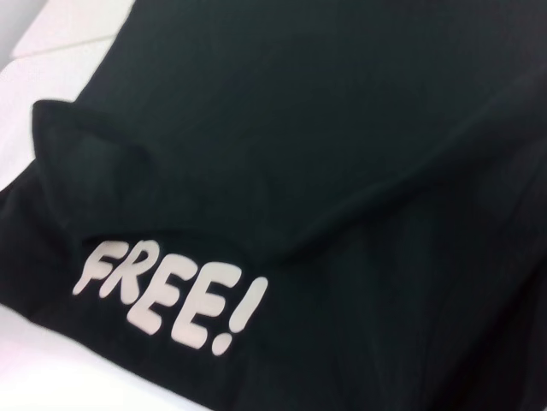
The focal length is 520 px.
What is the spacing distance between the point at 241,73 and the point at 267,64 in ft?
0.087

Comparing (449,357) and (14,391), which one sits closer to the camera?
(449,357)

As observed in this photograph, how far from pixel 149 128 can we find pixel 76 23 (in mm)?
383

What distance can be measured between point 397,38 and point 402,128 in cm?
8.2

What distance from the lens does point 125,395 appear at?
1.047ft

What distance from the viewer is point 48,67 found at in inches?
28.28

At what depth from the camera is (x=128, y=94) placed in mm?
527

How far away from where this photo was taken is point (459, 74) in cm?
32.0

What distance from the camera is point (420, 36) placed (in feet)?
1.165

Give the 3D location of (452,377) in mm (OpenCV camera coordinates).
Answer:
(80, 79, 241)

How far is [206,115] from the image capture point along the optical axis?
0.437 metres

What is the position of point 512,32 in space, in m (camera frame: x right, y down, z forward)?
(0.141, -0.106, 0.317)

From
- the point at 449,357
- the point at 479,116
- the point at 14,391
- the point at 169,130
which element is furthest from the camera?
the point at 169,130

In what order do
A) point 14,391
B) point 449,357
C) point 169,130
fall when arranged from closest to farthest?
point 449,357
point 14,391
point 169,130

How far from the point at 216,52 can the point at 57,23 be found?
448mm

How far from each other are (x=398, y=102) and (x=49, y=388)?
0.301 meters

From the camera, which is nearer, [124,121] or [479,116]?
[479,116]

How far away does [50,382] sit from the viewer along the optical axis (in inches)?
14.16

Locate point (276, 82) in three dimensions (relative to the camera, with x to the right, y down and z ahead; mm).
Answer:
(-2, -98, 411)

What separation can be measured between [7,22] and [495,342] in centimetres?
92.8

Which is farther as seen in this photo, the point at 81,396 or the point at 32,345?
the point at 32,345

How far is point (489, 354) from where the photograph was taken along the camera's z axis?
0.794 ft

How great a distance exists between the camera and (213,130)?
0.420 metres
